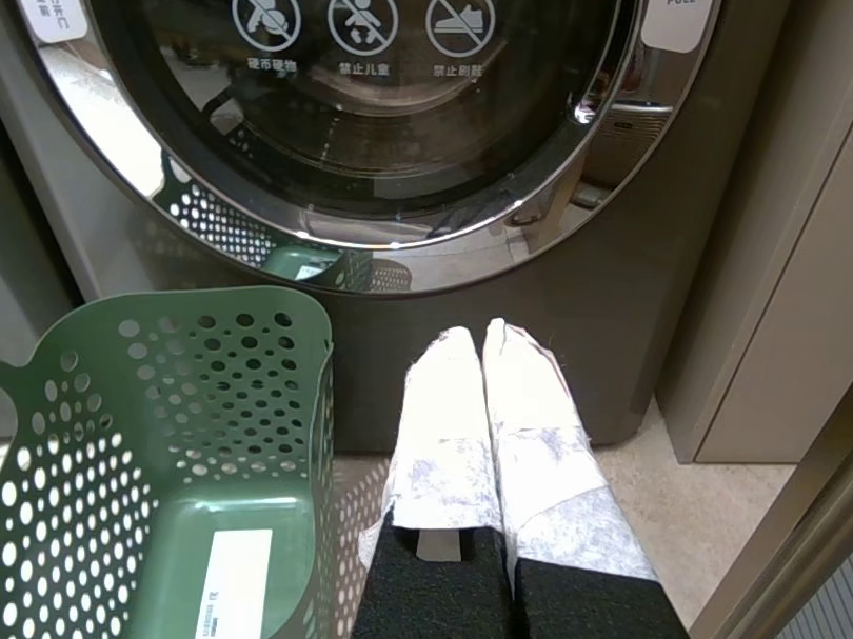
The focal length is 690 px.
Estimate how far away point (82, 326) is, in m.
0.657
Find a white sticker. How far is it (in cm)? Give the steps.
Pixel: (226, 594)
Endpoints: (203, 593), (264, 603)
Size in pixels = sqrt((264 - 203)^2 + (603 - 593)^2) = 62 px
Real size: about 7.2 cm
Distance from the camera = focal length * real size / size in pixels = 690 * 7.2 / 62 = 80.1 cm
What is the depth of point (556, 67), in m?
0.547
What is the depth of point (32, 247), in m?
0.724
